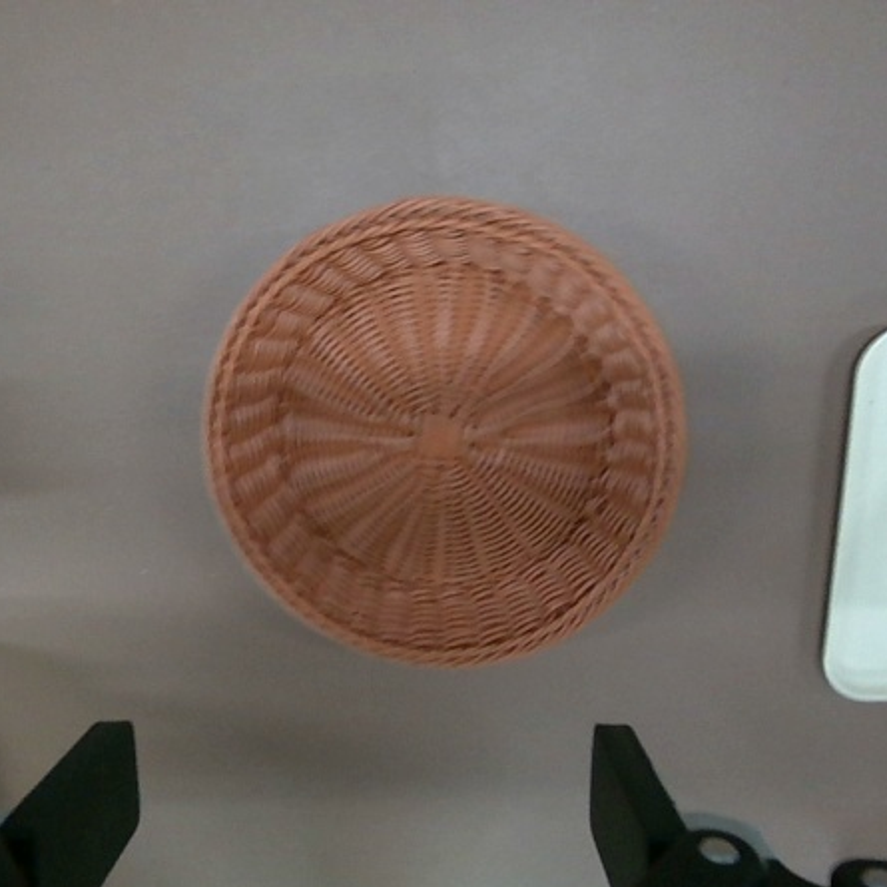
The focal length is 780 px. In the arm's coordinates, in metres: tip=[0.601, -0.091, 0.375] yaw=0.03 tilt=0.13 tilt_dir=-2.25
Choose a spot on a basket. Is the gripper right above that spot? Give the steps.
Basket: at (443, 429)
Spot straight below the gripper: (449, 427)
Gap right in the image ≈ -0.004 m
Gap up in the image ≈ -0.001 m
Image right, in the arm's axes = (cos(yaw), sin(yaw)) = (cos(0.03), sin(0.03)) = (1.000, 0.030)
Image up, in the arm's axes = (-sin(yaw), cos(yaw)) = (-0.030, 1.000)
Move = gap right × image right + gap up × image up = -0.004 × (1.000, 0.030) + (-0.001) × (-0.030, 1.000) = (-0.004, -0.001) m
New position = tip + move = (0.601, -0.091) + (-0.004, -0.001) = (0.597, -0.092) m
Distance to move = √((-0.004)² + (-0.001)²) = 0.004 m
Lined up (within 0.02 m)? 0.004 < 0.02, so yes
